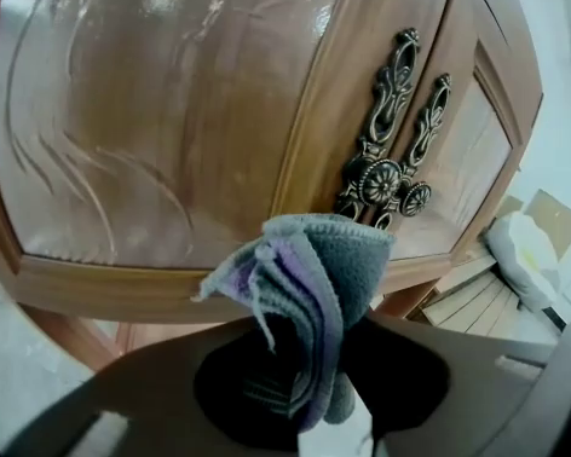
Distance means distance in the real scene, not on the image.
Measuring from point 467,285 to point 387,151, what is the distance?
1.203 m

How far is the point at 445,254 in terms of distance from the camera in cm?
20.7

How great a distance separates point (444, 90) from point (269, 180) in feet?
0.362

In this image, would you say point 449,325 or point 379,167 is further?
point 449,325

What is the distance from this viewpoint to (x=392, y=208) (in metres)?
0.104

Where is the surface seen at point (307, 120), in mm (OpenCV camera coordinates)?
(8, -46, 70)

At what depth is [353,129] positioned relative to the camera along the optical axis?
7.2 cm

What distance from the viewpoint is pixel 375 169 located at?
0.066m

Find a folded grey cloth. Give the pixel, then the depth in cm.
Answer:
(306, 304), 6.7 cm

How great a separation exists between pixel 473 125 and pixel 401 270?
0.161 m

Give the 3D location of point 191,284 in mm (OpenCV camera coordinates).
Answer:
(-66, 39, 123)

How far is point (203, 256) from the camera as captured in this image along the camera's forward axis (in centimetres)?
10.2

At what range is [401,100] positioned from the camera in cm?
6.3

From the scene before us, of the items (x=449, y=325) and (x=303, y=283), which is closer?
(x=303, y=283)

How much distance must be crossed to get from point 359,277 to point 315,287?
20 mm

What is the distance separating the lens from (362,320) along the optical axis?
71mm

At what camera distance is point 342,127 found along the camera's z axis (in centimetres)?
7.1

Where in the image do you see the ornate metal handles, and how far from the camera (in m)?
[380,184], 0.068 m

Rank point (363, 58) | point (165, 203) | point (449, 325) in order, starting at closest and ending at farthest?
point (363, 58) < point (165, 203) < point (449, 325)
